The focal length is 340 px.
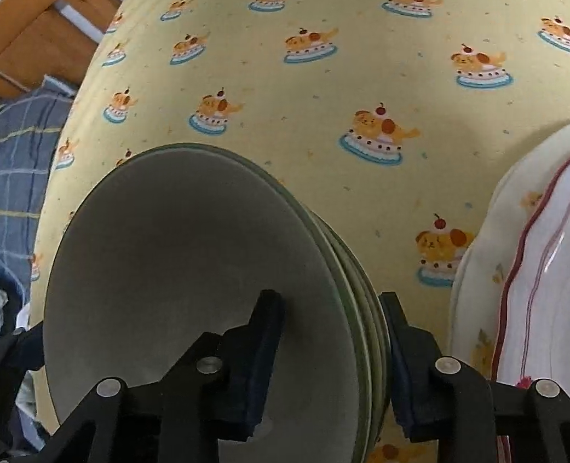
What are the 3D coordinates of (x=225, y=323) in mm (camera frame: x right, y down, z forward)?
(-24, 36, 128)

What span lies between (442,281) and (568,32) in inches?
7.94

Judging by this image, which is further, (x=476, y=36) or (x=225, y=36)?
(x=225, y=36)

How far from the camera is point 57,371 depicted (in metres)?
0.10

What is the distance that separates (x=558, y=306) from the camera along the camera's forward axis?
0.356 ft

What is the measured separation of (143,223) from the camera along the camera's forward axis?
4.50 inches

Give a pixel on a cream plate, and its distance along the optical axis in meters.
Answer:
(511, 228), 0.106 meters

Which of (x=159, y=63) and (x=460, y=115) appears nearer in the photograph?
(x=460, y=115)

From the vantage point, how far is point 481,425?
0.171 feet

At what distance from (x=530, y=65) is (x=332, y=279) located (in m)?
0.20

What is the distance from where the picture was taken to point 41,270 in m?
0.27

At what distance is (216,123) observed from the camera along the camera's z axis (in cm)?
21.9

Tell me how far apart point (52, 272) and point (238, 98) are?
0.16 meters

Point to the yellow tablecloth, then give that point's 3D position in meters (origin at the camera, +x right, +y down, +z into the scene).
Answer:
(357, 33), at (0.046, -0.134, 0.196)

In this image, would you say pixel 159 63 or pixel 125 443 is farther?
pixel 159 63

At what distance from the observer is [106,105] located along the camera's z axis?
0.903 feet

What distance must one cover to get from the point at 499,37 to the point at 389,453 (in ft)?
0.84

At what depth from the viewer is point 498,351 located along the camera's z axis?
9.2cm

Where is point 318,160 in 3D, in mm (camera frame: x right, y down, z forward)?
(19, -40, 186)
